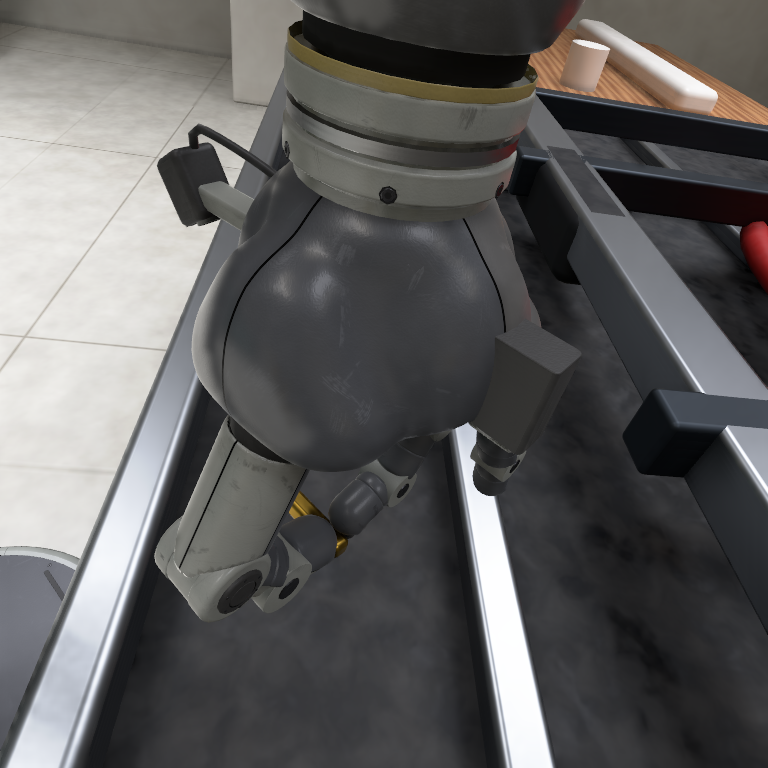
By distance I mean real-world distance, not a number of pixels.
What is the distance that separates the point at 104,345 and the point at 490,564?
1.975 meters

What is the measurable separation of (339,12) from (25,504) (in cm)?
184.2

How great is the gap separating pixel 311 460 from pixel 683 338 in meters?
0.632

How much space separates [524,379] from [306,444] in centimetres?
5.8

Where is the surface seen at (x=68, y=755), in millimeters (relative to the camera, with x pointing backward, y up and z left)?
(-379, -256, 217)

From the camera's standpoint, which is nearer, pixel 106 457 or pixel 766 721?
pixel 766 721

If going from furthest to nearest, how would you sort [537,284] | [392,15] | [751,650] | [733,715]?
[537,284] → [751,650] → [733,715] → [392,15]

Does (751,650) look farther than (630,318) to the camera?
No

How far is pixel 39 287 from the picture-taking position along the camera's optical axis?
2.304m

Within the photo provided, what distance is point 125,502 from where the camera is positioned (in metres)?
0.526

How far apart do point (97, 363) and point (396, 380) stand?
217.0cm

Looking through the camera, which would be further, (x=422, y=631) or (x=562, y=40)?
(x=562, y=40)

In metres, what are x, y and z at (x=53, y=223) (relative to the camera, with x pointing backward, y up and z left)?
(-2.679, 0.782, 1.611)

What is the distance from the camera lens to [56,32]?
501.4 cm

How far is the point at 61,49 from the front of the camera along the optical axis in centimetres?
467.4

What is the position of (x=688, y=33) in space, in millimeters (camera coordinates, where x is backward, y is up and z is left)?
(-5197, 3314, -2879)

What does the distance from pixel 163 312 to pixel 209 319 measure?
7.731 feet

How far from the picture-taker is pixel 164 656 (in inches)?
19.56

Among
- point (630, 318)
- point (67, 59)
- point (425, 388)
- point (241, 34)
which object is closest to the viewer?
point (425, 388)

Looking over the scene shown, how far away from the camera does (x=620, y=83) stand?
2939mm

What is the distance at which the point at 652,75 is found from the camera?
279.4cm

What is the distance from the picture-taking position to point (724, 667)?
0.569 metres

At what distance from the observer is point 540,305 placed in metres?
1.039
